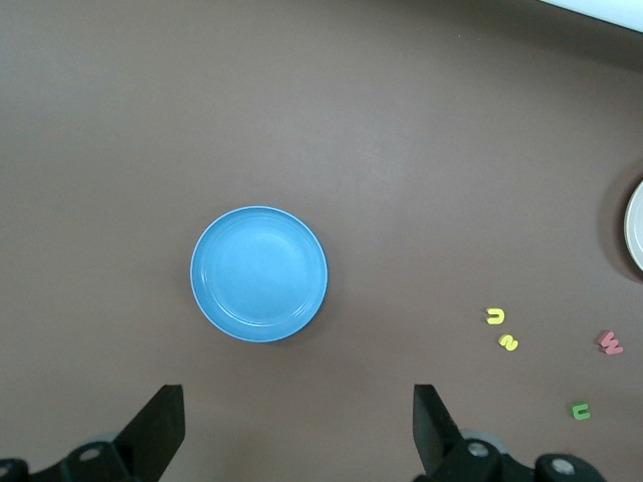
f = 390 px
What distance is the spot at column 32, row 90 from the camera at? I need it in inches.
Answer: 22.4 in from the camera.
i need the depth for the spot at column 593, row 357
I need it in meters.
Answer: The depth is 0.584 m.
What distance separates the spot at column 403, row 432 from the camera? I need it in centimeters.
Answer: It's about 59.9 cm away.
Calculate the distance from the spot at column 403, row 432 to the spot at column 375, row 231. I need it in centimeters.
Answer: ~31.5 cm
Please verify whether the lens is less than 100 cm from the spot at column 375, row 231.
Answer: yes
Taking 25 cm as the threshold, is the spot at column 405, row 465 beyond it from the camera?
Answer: yes
